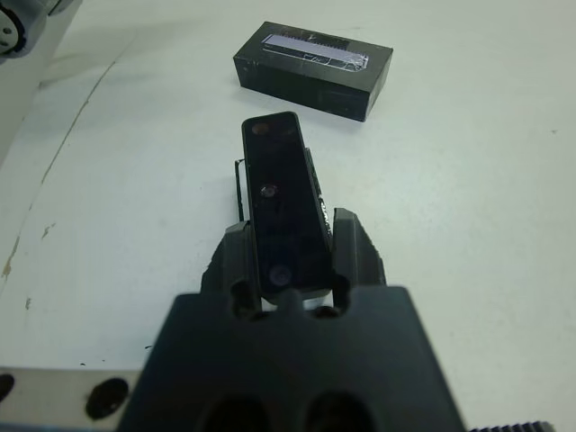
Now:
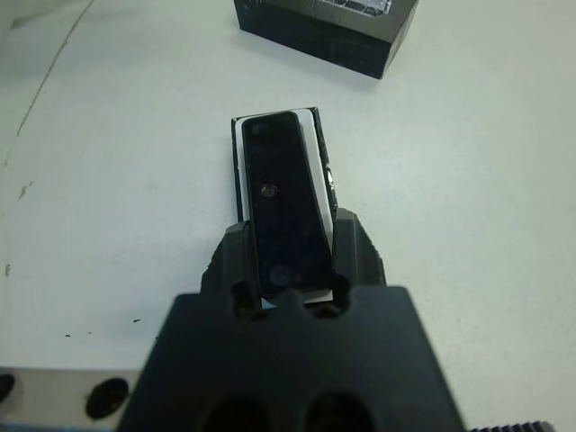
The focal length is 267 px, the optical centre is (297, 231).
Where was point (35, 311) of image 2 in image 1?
[52, 342]
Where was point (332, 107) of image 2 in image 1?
[322, 147]
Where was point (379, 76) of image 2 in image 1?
[362, 120]
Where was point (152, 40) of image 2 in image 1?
[164, 98]
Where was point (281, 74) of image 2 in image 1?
hidden
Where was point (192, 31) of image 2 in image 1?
[199, 90]
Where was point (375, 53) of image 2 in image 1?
[357, 101]
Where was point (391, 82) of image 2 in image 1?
[373, 123]
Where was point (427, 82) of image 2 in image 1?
[406, 122]
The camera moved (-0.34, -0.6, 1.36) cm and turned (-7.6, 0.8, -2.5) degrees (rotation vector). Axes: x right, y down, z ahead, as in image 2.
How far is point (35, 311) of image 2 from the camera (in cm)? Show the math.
Same point in image 1: (52, 342)
Lens distortion: too large to triangulate
Depth ≈ 13.7 cm
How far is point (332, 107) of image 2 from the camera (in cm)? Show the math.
Same point in image 1: (322, 147)
Lens distortion: small
Without the rotation = (322, 147) rotated by (7.6, -0.8, 2.5) degrees = (324, 107)
Parallax in x = 324 − 332 = -8 px, too small to triangulate
Depth ≈ 17.5 cm
